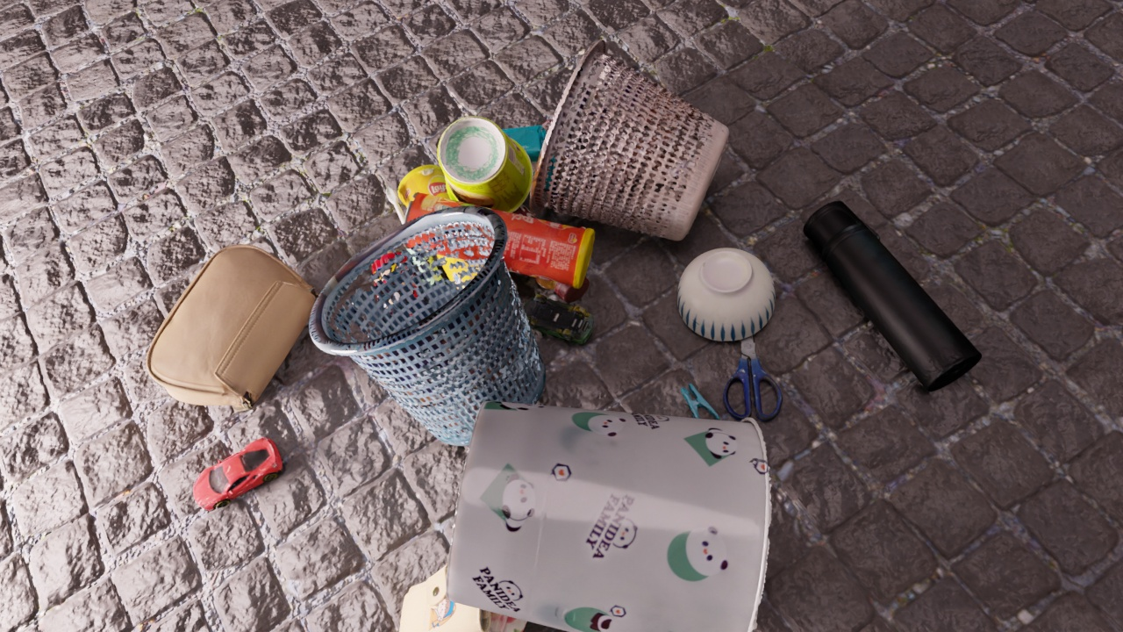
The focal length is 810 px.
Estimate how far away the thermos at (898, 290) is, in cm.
93.4
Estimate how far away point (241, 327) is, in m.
0.94
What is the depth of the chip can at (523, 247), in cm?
94.3
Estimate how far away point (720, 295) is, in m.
0.92
